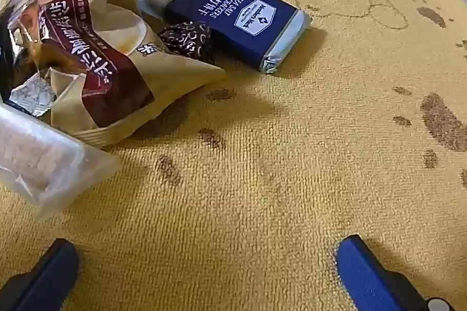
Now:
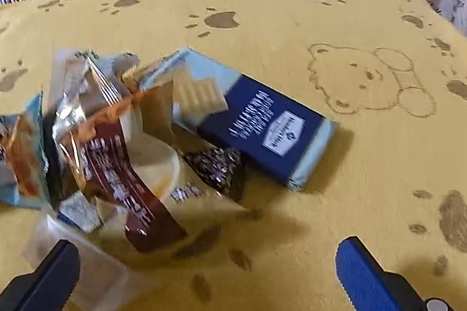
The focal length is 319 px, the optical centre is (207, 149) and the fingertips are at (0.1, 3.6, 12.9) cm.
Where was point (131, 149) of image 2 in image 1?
[94, 12]
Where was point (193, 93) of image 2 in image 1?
out of view
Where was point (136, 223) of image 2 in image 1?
[95, 83]
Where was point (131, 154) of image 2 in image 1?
[94, 16]
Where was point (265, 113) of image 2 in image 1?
out of view
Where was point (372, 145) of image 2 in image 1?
[346, 43]
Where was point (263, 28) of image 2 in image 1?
out of view
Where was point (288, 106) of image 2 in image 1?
out of view
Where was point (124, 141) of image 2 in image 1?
[88, 3]
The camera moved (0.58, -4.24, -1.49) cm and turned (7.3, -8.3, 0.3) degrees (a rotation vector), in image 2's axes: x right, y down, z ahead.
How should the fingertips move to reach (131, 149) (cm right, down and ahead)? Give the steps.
In image 1: (94, 12)
Lens distortion: too large to triangulate
Depth by eye ≈ 14.9 cm
Right of the camera = (x - centre x) · depth / focal length = (131 - 207) · 14.9 / 319 = -3.5 cm
Down from the camera = (y - centre y) · depth / focal length = (149 - 149) · 14.9 / 319 = 0.0 cm
From the fingertips = (right, down, depth) - fingertips = (-3.5, 0.0, 14.9) - (0.1, 3.6, 12.9) = (-3.6, -3.6, 2.0) cm
Would the fingertips close on that exact spot? no
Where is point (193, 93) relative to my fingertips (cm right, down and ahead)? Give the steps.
In image 1: out of view, so can't triangulate
Depth by eye ≈ 19.4 cm
Right of the camera = (x - centre x) · depth / focal length = (193 - 207) · 19.4 / 319 = -0.9 cm
Down from the camera = (y - centre y) · depth / focal length = (93 - 149) · 19.4 / 319 = -3.4 cm
From the fingertips = (right, down, depth) - fingertips = (-0.9, -3.4, 19.4) - (0.1, 3.6, 12.9) = (-1.0, -7.0, 6.5) cm
Would the fingertips close on that exact spot? no
